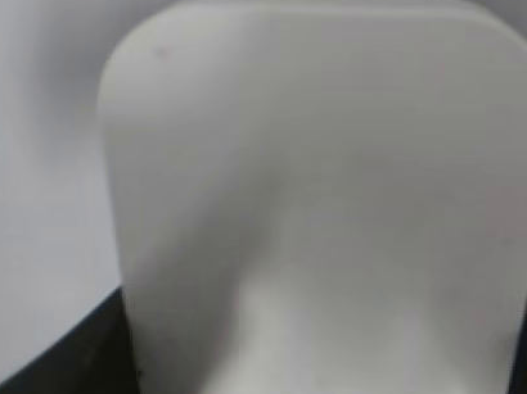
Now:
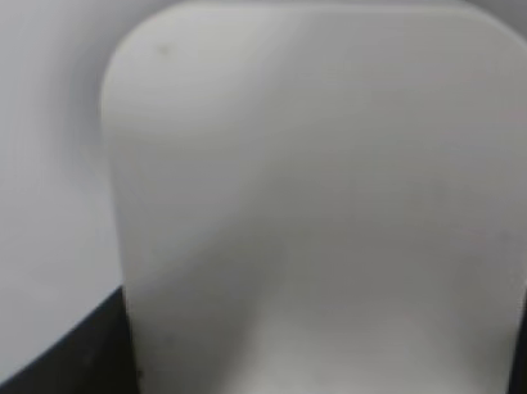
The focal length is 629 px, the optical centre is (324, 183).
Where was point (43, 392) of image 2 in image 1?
on the gripper
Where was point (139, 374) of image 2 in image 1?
on the gripper
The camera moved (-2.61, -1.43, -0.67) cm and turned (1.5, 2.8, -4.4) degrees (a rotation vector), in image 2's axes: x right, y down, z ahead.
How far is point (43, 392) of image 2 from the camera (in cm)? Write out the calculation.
Match in image 1: it moves with the camera, so can't triangulate
Depth ≈ 7.9 cm
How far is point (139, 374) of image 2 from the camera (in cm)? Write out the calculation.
Match in image 1: it moves with the camera, so can't triangulate
Depth ≈ 10.2 cm
